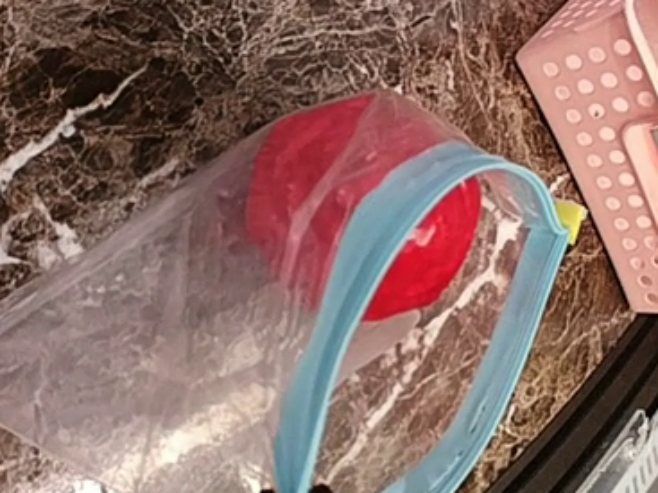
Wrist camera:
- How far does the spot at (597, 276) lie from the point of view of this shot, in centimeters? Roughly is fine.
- 36 centimeters
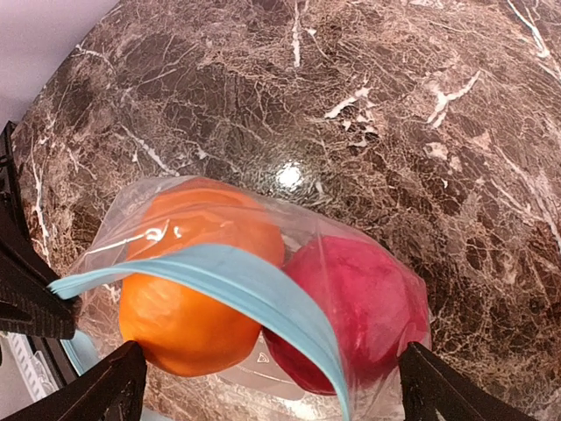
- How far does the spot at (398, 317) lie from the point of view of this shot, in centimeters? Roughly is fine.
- 10 centimeters
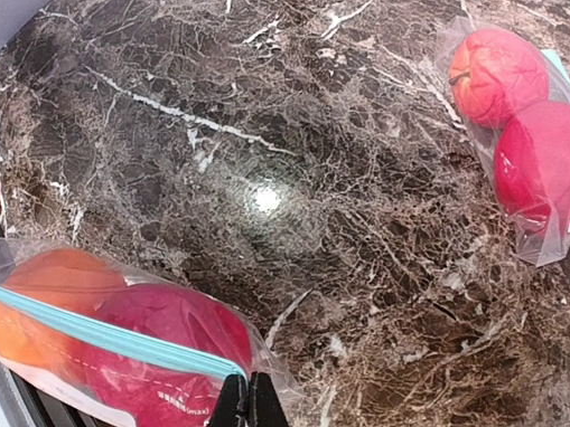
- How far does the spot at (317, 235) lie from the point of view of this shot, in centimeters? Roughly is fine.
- 25 centimeters
